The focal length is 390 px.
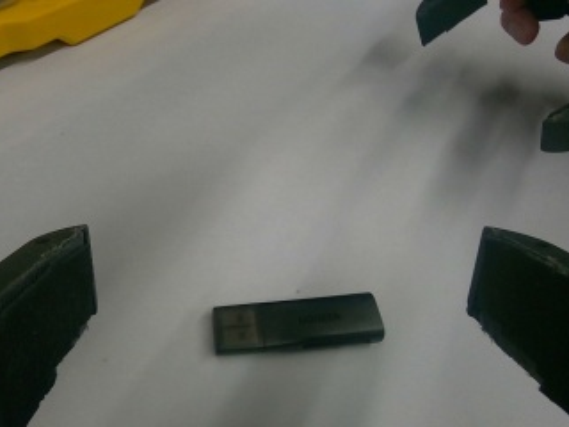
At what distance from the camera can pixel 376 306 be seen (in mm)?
150

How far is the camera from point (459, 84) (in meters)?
0.28

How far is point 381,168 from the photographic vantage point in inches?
8.33

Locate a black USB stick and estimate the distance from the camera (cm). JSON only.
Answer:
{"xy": [299, 322], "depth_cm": 14.0}

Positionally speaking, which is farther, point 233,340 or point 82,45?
point 82,45

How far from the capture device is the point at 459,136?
244mm

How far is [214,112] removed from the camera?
20.5 centimetres

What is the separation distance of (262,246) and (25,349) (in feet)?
0.36

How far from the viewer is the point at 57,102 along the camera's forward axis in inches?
7.06

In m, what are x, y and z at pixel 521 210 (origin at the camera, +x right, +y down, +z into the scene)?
(0.126, -0.001, 0.219)

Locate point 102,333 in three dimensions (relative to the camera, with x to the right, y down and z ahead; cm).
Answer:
(-6.3, 4.2, 12.8)

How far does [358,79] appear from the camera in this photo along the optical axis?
25.5 centimetres

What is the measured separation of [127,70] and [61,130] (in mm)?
58

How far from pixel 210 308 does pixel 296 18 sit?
0.745 feet

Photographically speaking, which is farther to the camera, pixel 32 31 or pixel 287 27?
pixel 287 27

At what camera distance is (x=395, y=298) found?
0.17 meters

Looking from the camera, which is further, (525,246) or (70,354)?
(70,354)

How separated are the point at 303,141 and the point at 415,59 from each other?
0.434ft
